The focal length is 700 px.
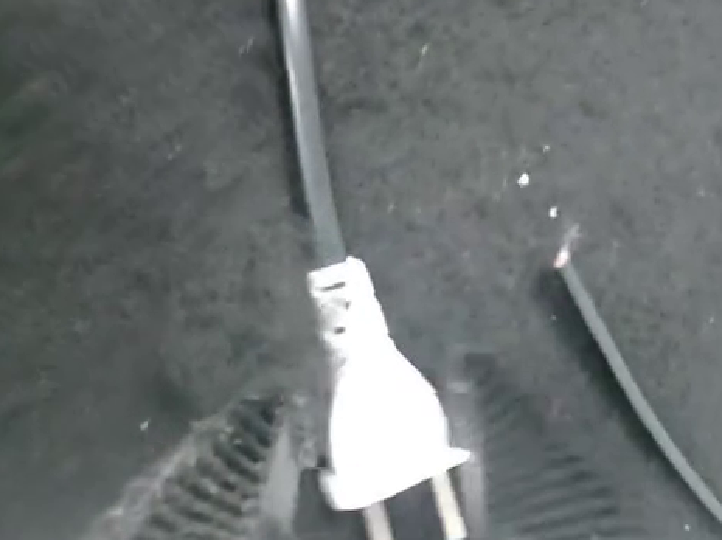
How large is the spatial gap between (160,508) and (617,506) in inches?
2.31

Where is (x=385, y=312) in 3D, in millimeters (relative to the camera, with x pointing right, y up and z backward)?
(5, -8, -127)

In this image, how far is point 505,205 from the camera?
130 millimetres

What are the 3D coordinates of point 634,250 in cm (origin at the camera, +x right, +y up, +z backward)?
(5.4, 0.4, -13.8)

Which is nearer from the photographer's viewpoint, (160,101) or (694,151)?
(160,101)

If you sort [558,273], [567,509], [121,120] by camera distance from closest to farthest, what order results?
[567,509] < [121,120] < [558,273]

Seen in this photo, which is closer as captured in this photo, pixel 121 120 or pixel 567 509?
pixel 567 509

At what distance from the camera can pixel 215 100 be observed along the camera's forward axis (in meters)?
0.116

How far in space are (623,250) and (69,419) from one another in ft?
0.346

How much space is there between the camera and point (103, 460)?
0.391ft

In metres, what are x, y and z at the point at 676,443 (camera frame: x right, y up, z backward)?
(0.066, -0.036, -0.145)

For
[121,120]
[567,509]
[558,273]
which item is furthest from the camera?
[558,273]

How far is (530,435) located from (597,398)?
1.68 inches

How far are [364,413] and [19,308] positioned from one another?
58 mm

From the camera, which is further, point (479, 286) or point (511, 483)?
point (479, 286)

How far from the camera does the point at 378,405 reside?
119mm

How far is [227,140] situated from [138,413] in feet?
0.158

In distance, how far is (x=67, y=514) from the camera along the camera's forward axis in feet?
0.390

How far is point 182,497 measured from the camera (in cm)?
9.3

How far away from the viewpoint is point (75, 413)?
11.7cm

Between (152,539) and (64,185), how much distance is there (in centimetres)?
5.7

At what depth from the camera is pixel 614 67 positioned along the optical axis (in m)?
0.132

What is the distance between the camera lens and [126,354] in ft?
0.388
